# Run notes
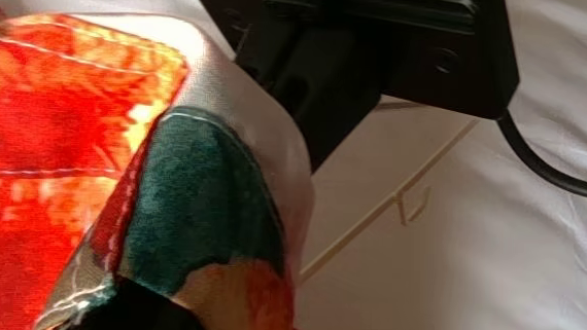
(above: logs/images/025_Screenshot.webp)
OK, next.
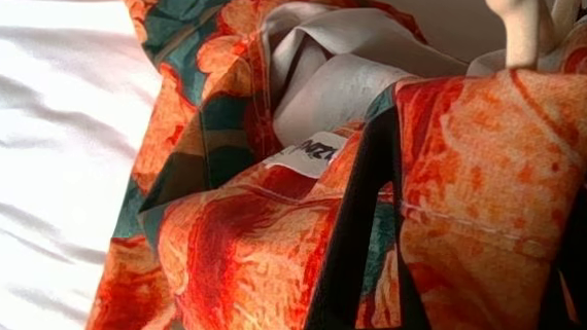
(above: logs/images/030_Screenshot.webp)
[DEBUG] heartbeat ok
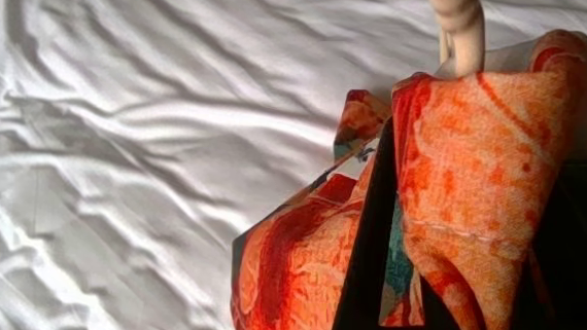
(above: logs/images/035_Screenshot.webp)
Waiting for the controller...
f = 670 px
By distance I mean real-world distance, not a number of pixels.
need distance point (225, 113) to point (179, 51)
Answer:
The distance separating point (225, 113) and point (179, 51) is roughly 8.7 centimeters.
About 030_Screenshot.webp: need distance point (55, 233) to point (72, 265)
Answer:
The actual distance between point (55, 233) and point (72, 265) is close to 2.1 centimeters.
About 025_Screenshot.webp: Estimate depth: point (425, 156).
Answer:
From where the picture was taken, point (425, 156) is about 41.4 centimeters away.
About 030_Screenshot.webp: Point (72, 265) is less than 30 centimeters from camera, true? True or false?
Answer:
False
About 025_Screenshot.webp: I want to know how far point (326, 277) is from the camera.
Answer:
Relative to the camera, point (326, 277) sits at a depth of 38.7 centimeters.
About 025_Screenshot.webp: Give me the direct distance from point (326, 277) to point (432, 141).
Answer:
In the real scene, point (326, 277) and point (432, 141) are separated by 10.9 centimeters, point to point.
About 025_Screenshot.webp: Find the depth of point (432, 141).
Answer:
The distance from the camera to point (432, 141) is 41.8 centimeters.
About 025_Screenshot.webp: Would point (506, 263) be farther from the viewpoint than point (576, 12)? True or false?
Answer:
False
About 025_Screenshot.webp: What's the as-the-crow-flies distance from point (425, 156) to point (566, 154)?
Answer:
As the crow flies, point (425, 156) to point (566, 154) is 9.3 centimeters.
